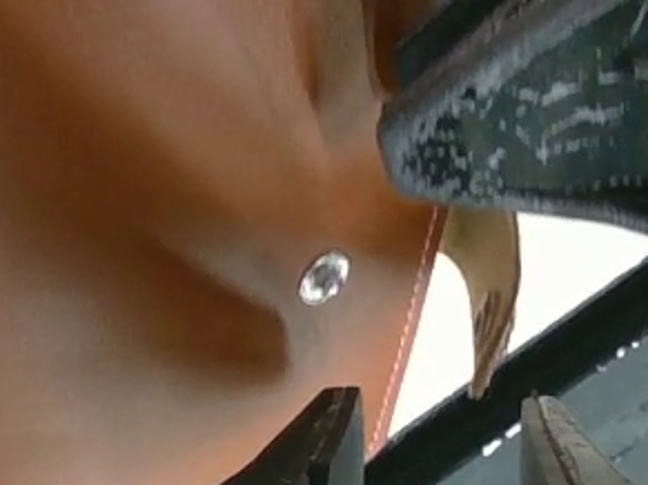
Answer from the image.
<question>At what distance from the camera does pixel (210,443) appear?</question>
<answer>Around 153 mm.</answer>
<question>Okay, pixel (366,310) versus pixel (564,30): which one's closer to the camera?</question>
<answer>Pixel (564,30).</answer>
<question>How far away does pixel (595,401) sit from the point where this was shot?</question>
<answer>Around 274 mm.</answer>
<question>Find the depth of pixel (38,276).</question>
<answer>Around 119 mm.</answer>
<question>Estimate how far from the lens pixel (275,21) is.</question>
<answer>Around 114 mm.</answer>
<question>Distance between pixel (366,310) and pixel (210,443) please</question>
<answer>Around 32 mm.</answer>
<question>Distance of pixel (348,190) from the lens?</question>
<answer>Around 137 mm.</answer>
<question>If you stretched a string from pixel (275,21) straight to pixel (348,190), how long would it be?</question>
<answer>Around 31 mm.</answer>
